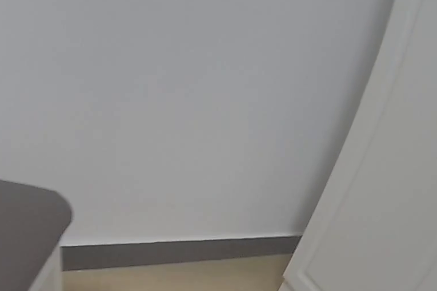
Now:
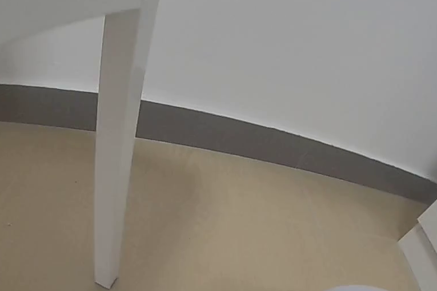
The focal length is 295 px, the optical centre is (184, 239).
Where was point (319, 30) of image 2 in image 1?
[172, 170]
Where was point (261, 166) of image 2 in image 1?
[157, 270]
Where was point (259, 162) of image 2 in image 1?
[155, 266]
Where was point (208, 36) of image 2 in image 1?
[95, 194]
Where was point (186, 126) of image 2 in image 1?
[94, 256]
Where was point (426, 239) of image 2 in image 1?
[292, 289]
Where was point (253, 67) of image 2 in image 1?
[132, 206]
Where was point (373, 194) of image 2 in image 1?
[252, 261]
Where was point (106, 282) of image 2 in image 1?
out of view
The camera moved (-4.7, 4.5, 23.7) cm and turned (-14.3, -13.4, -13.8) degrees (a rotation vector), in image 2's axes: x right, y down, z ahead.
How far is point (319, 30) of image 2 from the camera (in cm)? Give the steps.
Match in image 1: (172, 170)
Lens distortion: too large to triangulate
Estimated depth ≈ 46.0 cm
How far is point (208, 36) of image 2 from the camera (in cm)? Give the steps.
Match in image 1: (95, 194)
Lens distortion: too large to triangulate
Estimated depth ≈ 47.9 cm
